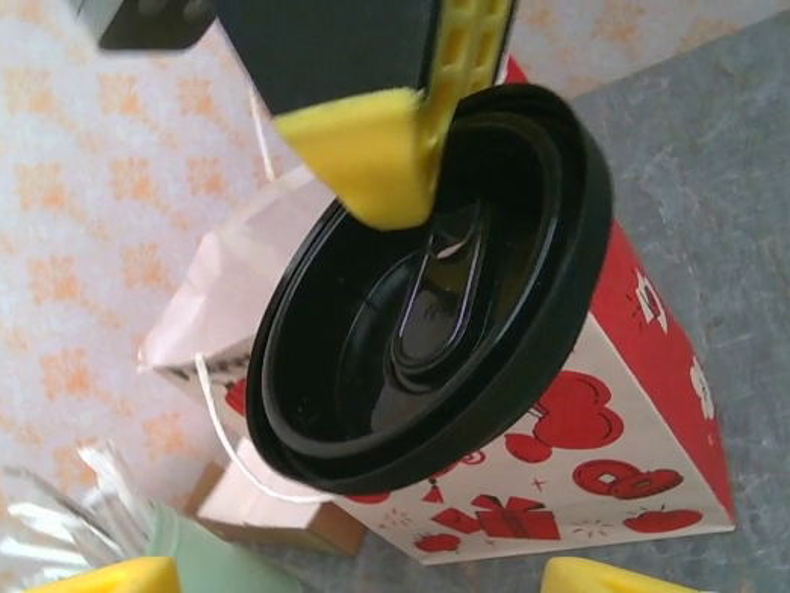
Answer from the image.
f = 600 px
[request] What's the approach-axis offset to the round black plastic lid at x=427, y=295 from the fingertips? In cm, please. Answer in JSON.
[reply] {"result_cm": 6.6}
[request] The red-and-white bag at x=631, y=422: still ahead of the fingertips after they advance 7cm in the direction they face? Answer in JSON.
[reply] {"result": true}
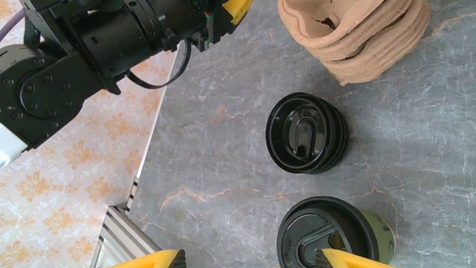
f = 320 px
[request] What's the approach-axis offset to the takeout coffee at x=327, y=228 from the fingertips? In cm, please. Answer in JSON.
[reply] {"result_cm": 12.8}
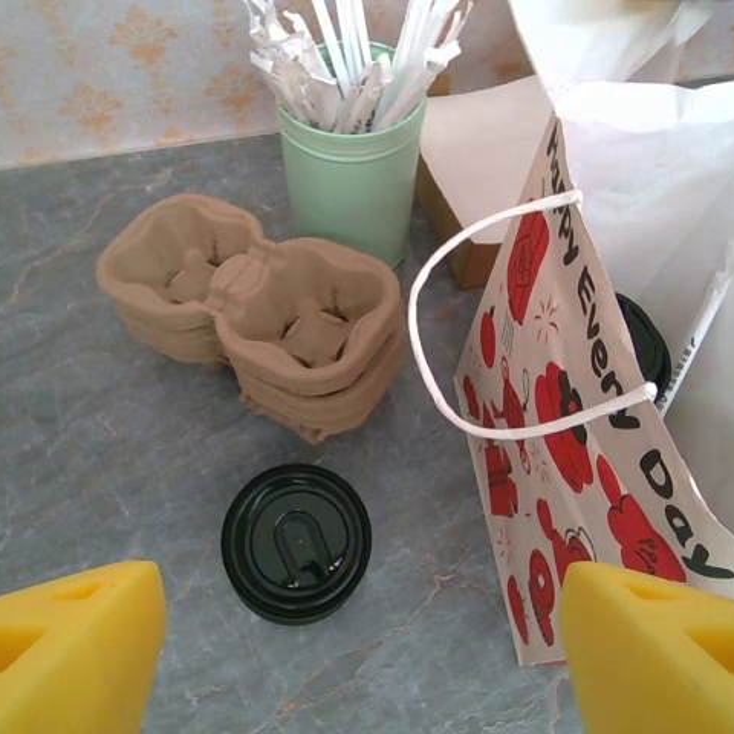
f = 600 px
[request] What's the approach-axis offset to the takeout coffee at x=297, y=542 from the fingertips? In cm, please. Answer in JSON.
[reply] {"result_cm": 21.8}
